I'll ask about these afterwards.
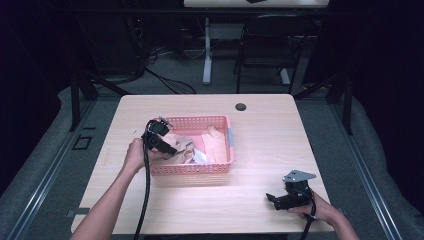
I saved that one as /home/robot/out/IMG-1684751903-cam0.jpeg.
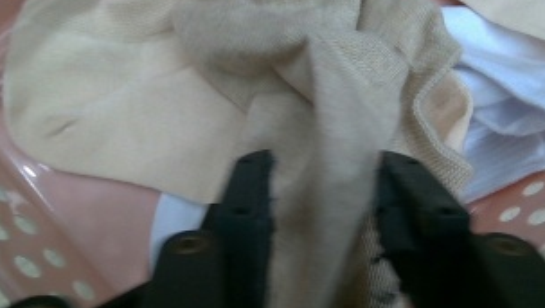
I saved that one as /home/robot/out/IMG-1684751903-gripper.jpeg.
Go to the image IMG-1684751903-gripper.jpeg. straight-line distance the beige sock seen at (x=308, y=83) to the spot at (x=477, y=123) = 3.4 inches
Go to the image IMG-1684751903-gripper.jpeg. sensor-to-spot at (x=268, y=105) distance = 5.2 inches
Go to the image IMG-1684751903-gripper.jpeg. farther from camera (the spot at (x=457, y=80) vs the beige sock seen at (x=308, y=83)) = the spot at (x=457, y=80)
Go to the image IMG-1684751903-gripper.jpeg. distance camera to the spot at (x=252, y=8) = 5.5 inches
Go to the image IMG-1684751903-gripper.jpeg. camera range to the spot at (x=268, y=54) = 5.3 inches
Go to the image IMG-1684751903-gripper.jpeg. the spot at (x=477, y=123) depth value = 6.2 inches
